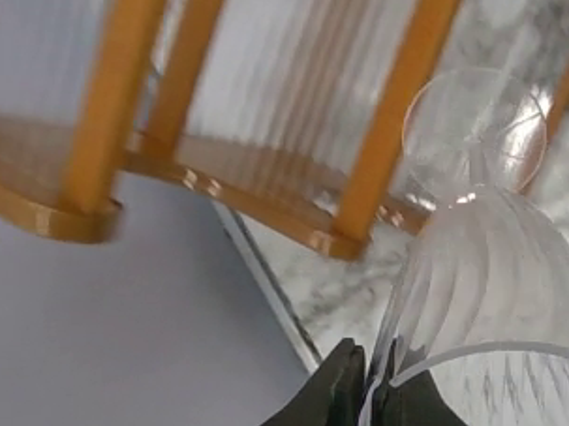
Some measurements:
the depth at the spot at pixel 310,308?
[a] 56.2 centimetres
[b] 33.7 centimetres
[a] 56.2 centimetres
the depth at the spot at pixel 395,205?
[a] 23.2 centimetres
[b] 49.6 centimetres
[b] 49.6 centimetres
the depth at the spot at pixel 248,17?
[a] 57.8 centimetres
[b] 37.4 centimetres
[a] 57.8 centimetres
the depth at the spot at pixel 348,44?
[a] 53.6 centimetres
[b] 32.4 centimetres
[a] 53.6 centimetres
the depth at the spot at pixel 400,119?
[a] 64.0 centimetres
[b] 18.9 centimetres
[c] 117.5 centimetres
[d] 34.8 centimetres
[d] 34.8 centimetres
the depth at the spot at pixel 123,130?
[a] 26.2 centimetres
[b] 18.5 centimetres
[a] 26.2 centimetres
